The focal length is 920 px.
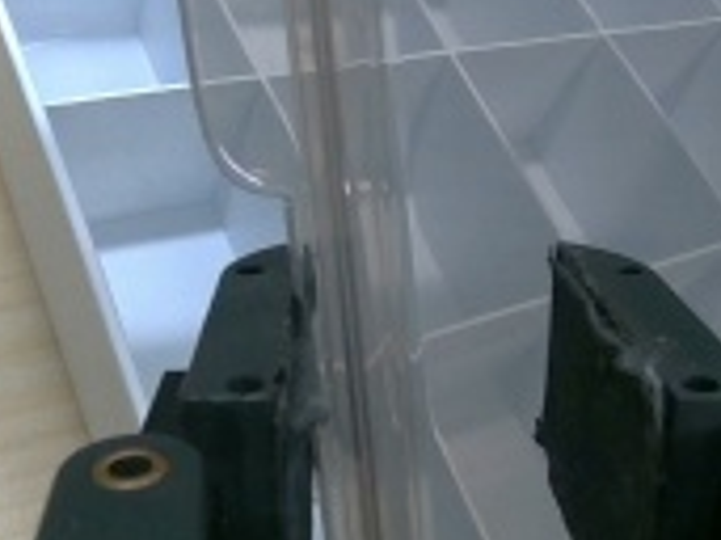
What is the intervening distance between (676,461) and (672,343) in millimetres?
12

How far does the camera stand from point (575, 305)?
0.096 m

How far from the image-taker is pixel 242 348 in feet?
0.270

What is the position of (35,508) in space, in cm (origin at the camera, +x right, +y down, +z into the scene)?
(-7.7, 5.6, 21.7)

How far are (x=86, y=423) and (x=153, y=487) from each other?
17.3 cm

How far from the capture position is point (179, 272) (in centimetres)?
25.7

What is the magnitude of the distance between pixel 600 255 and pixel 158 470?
0.193 ft

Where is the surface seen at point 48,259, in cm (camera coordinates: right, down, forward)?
(-7.2, -0.2, 21.1)

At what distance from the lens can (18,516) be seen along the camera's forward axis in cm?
21.5

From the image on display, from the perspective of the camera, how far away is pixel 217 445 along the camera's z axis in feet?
0.242

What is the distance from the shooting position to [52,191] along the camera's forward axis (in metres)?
0.184

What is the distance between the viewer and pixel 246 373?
0.078 m

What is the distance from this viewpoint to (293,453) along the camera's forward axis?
0.080m

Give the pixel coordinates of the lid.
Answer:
(339, 170)
